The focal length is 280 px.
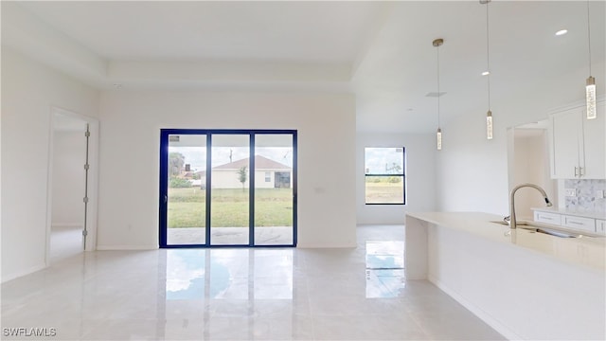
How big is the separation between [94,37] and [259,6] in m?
2.42

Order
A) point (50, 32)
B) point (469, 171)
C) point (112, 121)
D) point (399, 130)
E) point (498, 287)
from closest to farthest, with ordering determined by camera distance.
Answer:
point (498, 287) < point (50, 32) < point (112, 121) < point (469, 171) < point (399, 130)

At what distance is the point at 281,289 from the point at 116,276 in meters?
2.21

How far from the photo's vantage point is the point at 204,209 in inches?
208

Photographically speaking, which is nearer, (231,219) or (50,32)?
(50,32)

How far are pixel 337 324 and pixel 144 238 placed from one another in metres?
4.07

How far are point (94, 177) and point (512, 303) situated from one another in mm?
6053

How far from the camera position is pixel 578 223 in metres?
3.76

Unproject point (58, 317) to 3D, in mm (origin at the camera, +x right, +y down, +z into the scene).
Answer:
(-2212, 1331, 2572)

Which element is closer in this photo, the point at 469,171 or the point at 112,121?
the point at 112,121

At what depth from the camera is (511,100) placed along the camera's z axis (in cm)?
535

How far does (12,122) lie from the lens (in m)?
3.58

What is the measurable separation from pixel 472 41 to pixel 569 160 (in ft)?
7.59

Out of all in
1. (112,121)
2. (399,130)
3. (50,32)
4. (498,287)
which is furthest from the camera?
(399,130)

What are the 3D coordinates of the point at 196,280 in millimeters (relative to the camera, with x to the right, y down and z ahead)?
(-1320, 1367, 3527)

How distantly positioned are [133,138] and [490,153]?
7127mm

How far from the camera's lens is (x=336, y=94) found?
5238 millimetres

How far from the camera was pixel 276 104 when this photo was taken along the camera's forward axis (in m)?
5.24

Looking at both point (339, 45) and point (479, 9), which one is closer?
point (479, 9)

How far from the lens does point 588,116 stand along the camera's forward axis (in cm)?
212

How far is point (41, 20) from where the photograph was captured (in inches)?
133

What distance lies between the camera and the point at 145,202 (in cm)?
511

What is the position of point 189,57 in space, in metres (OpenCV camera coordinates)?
(-1.75, -1.75, 4.40)
